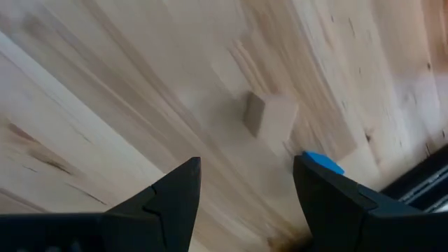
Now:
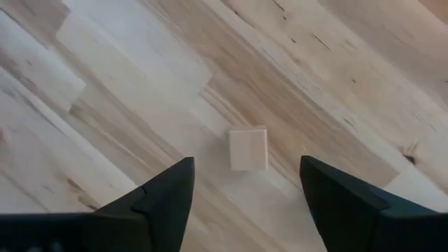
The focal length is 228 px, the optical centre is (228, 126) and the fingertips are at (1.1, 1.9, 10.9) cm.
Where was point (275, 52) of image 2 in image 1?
[313, 25]
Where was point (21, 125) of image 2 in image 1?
out of view
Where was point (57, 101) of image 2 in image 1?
out of view
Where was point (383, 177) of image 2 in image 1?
[347, 149]
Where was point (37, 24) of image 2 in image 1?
out of view
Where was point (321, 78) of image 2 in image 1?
[339, 62]
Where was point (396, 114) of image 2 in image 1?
[373, 103]
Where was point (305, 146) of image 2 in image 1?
[307, 120]
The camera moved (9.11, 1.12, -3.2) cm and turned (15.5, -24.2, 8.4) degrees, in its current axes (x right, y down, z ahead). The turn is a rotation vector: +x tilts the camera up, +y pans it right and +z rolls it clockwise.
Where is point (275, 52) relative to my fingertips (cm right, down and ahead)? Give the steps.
Match in image 1: (313, 25)
Lens distortion: small
With the camera's turn undone = (313, 25) rotated by (-15.5, 24.2, -8.4) degrees = (419, 55)
Disparity in x = 419 - 275 = 144 px
Pixels from centre = 419 - 228 = 191 px
Depth = (focal length * move right - pixels from centre * move ahead) / disparity = (228 * 9.11 - 191 * (-3.2)) / 144 = (2077.08 - (-611.2)) / 144 = 2688.28 / 144 = 18.7 cm
Right of the camera = (x - centre x) * depth / focal length = (275 - 228) * 18.7 / 228 = 3.9 cm
Down from the camera = (y - centre y) * depth / focal length = (52 - 126) * 18.7 / 228 = -6.1 cm
Offset = (right, down, depth) - fingertips = (3.9, -6.1, 18.7) - (1.1, 1.9, 10.9) = (2.8, -8.0, 7.8) cm
Between the fingers? no
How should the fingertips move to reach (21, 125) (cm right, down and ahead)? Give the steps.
Match in image 1: out of view, so can't triangulate
Depth ≈ 22.4 cm
Right of the camera ≈ -20.7 cm
Down from the camera ≈ -0.1 cm
Offset = (right, down, depth) - fingertips = (-20.7, -0.1, 22.4) - (1.1, 1.9, 10.9) = (-21.8, -2.0, 11.5) cm
Between the fingers? no
